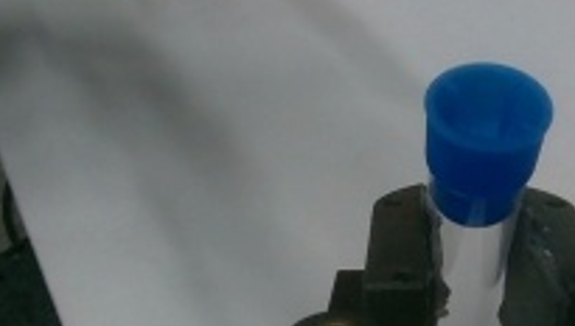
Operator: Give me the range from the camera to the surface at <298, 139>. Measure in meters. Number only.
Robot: 0.268
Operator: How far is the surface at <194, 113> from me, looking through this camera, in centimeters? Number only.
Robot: 28.9
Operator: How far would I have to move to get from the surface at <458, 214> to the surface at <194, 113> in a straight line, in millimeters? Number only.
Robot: 227
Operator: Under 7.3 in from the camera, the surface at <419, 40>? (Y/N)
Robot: N
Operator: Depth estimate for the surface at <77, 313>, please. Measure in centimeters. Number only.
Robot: 23.4
